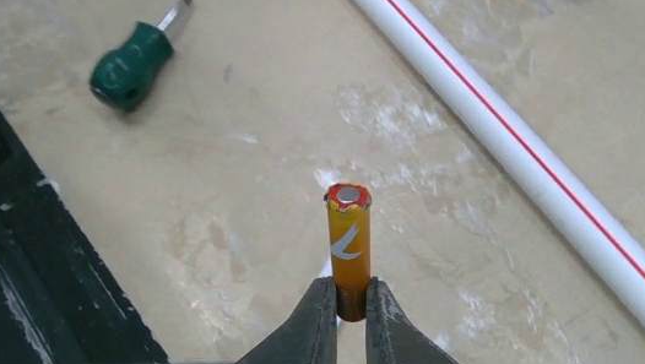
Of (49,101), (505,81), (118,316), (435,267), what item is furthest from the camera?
(49,101)

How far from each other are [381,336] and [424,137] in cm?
23.0

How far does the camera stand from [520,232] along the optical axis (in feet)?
0.928

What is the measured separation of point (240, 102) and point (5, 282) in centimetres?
19.3

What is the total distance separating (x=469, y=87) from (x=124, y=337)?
251 millimetres

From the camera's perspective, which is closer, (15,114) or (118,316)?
(118,316)

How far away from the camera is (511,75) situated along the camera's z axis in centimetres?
31.3

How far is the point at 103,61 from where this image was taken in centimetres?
35.5

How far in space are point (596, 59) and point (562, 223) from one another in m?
0.109

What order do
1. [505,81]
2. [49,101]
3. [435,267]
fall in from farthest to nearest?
[49,101] > [505,81] > [435,267]

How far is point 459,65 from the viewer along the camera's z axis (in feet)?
0.975

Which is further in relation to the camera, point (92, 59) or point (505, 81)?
point (92, 59)

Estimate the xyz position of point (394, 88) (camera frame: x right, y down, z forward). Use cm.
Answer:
(4.5, -5.8, 33.0)

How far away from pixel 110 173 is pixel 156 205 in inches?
1.71

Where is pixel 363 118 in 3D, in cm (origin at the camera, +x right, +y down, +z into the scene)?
(2.6, -3.9, 32.9)

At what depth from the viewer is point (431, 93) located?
12.70 inches

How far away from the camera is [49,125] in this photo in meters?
0.392

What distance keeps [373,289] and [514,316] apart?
173mm

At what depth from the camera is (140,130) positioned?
1.214ft

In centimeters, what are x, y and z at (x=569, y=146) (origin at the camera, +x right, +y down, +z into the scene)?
(13.9, -2.0, 29.0)

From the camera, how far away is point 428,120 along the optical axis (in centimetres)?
31.8

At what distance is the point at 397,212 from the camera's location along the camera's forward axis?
305mm

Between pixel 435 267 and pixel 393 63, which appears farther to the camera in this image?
pixel 393 63
